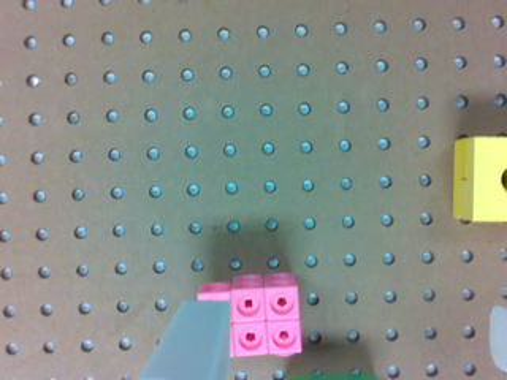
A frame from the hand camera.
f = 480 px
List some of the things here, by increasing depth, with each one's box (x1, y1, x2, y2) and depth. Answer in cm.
- pink plastic block: [265, 272, 299, 321], 27.5 cm
- pink plastic block: [231, 274, 266, 323], 27.6 cm
- pink plastic block: [196, 282, 231, 301], 28.0 cm
- pink plastic block: [231, 321, 268, 356], 28.1 cm
- yellow block: [453, 138, 507, 222], 28.1 cm
- pink plastic block: [266, 320, 303, 356], 28.2 cm

